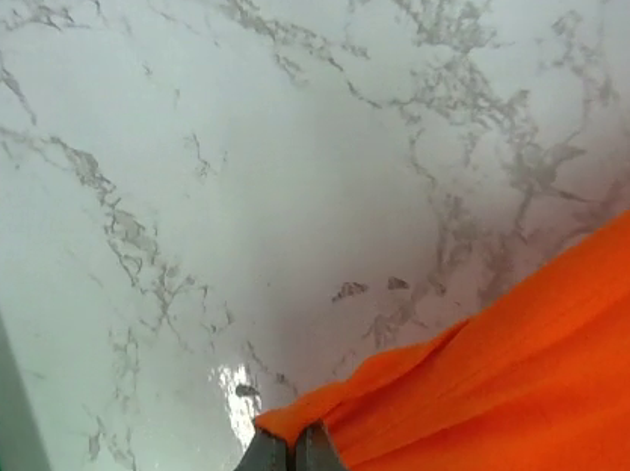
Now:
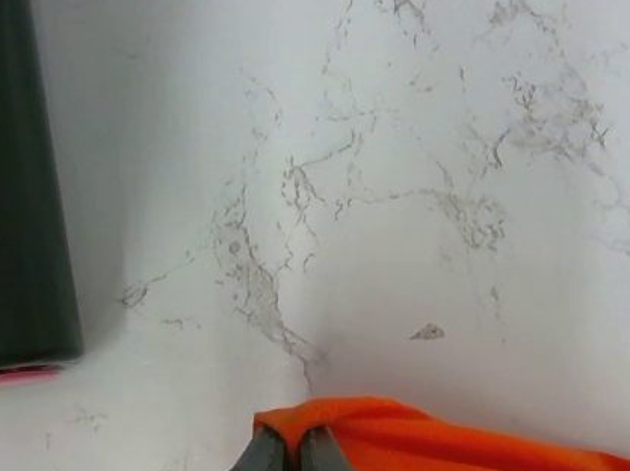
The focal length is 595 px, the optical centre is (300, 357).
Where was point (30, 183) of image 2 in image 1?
out of view
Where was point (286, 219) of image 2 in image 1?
out of view
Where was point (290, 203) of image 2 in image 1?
out of view
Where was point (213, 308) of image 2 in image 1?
out of view
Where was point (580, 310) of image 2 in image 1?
out of view
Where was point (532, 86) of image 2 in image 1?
out of view
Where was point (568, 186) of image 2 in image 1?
out of view
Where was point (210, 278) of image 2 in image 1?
out of view
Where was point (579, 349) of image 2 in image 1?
out of view
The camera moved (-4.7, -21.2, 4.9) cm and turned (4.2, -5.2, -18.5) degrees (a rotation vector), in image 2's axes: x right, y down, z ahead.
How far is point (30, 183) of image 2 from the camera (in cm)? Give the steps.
Same point in image 1: out of view, so can't triangulate
Depth ≈ 19.0 cm
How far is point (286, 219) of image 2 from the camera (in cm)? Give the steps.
Same point in image 1: out of view, so can't triangulate
Depth ≈ 21.9 cm
